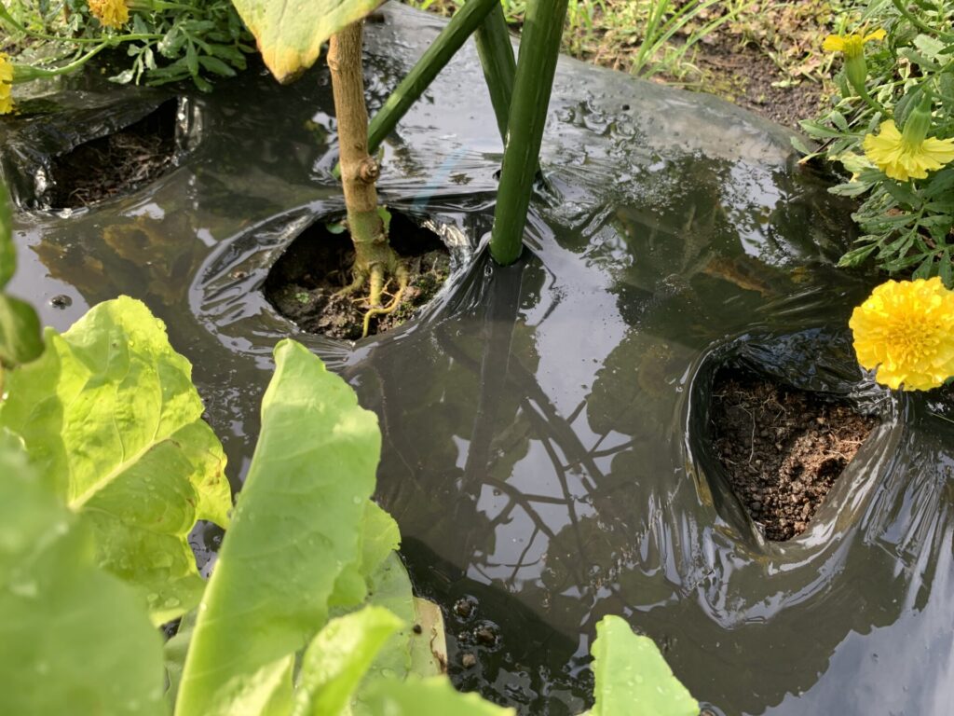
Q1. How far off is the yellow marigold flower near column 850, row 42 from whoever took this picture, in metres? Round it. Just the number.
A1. 0.62

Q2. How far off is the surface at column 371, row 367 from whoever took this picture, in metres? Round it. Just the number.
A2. 0.66

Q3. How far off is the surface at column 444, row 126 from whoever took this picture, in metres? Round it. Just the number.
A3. 0.83

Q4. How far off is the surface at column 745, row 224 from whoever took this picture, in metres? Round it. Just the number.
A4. 0.74

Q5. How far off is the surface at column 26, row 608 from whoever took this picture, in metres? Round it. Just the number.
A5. 0.30

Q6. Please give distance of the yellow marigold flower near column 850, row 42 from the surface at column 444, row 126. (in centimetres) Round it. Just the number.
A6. 35

